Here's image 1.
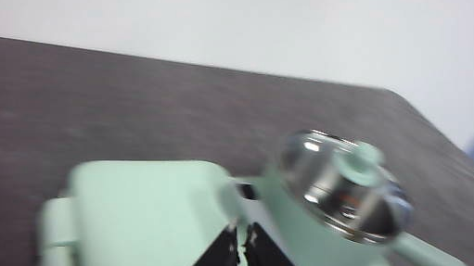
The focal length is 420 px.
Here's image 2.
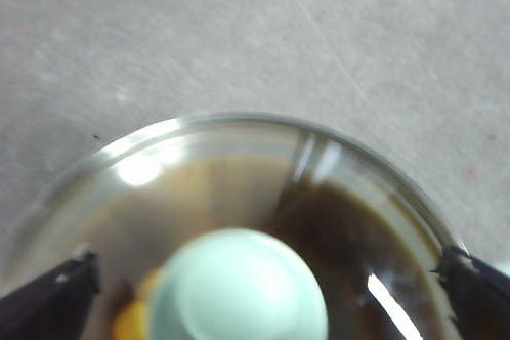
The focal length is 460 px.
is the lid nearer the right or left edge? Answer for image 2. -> right
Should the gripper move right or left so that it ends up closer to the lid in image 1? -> right
